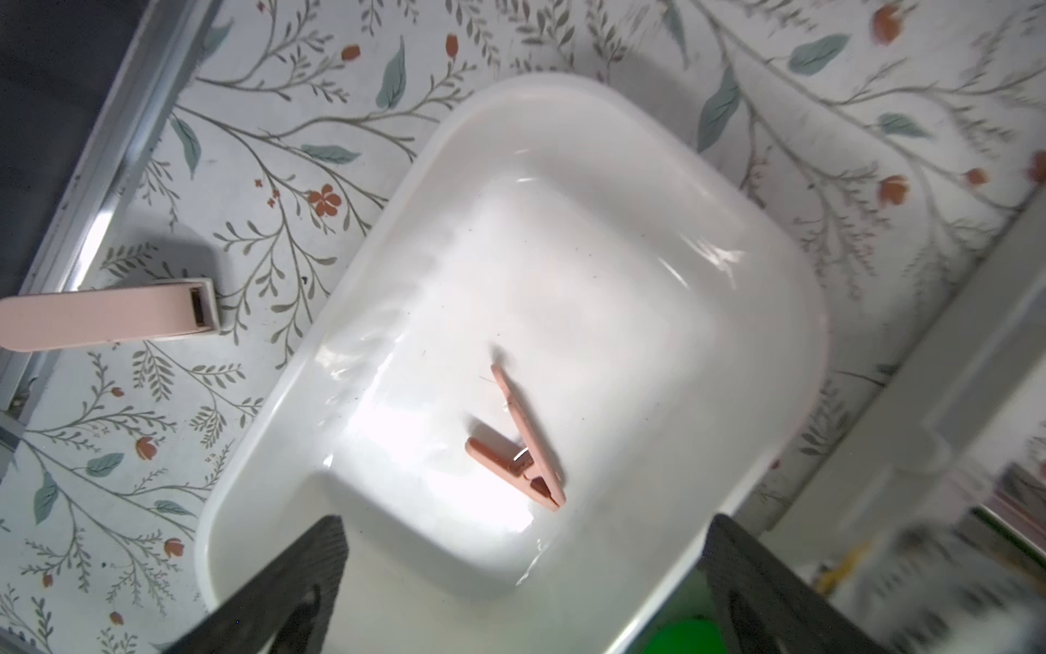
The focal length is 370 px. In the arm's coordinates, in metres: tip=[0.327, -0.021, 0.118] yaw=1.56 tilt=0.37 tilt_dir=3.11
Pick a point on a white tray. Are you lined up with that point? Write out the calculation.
White tray: pixel (564, 243)
Going straight down, the gripper lands at: (521, 414)
Gap right in the picture ~ 0.022 m
Gap up in the picture ~ 0.080 m
Picture right, in the arm's axes = (cos(yaw), sin(yaw)) = (cos(1.56), sin(1.56)) = (0.011, 1.000)
Picture up, in the arm's axes = (-sin(yaw), cos(yaw)) = (-1.000, 0.011)
Move = gap right * picture right + gap up * picture up = 0.022 * (0.011, 1.000) + 0.080 * (-1.000, 0.011) = (-0.080, 0.023) m
New position = tip + move = (0.327, -0.021) + (-0.080, 0.023) = (0.247, 0.002) m
Length of the move = sqrt((-0.080)**2 + 0.023**2) = 0.083 m
Lined up (within 0.02 m)? 0.083 >= 0.02, so no
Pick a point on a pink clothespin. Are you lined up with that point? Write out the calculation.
Pink clothespin: pixel (528, 471)
Going straight down, the gripper lands at: (521, 414)
Gap right in the picture ~ 0.003 m
Gap up in the picture ~ -0.028 m
Picture right, in the arm's axes = (cos(yaw), sin(yaw)) = (cos(1.56), sin(1.56)) = (0.011, 1.000)
Picture up, in the arm's axes = (-sin(yaw), cos(yaw)) = (-1.000, 0.011)
Move = gap right * picture right + gap up * picture up = 0.003 * (0.011, 1.000) + (-0.028) * (-1.000, 0.011) = (0.028, 0.003) m
New position = tip + move = (0.327, -0.021) + (0.028, 0.003) = (0.355, -0.018) m
Length of the move = sqrt(0.028**2 + 0.003**2) = 0.028 m
Lined up (within 0.02 m)? 0.028 >= 0.02, so no
